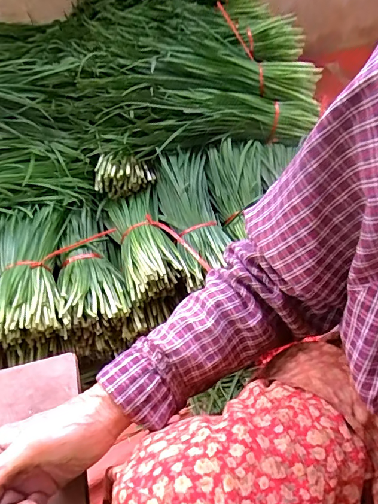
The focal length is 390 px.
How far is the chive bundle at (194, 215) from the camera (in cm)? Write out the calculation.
Opposite edges: (179, 149), (216, 267)
Physical size ≈ 22.6 cm
Size in the image = √((216 - 179)² + (267 - 149)²) = 124 px
Depth = focal length × physical size / size in the image = 390 × 22.6 / 124 = 71.1 cm
